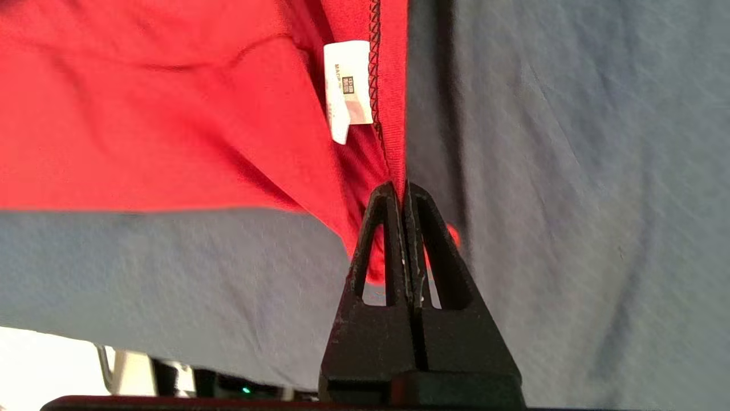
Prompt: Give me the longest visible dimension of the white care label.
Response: roughly 0.027 m

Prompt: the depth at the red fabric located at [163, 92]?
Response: roughly 0.156 m

